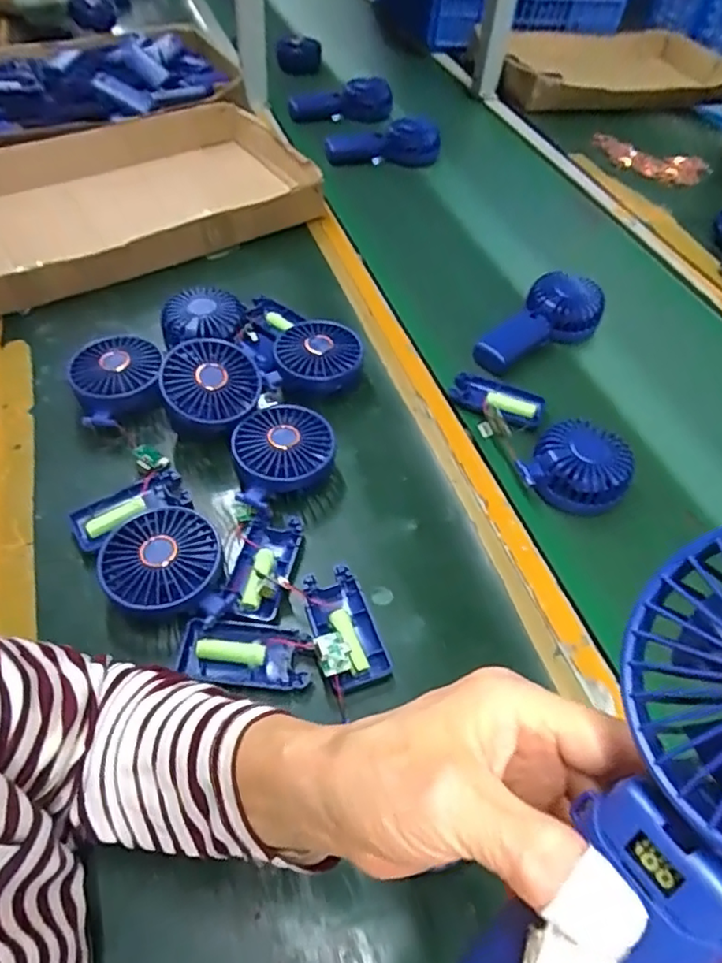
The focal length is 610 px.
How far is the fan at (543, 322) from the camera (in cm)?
68.1
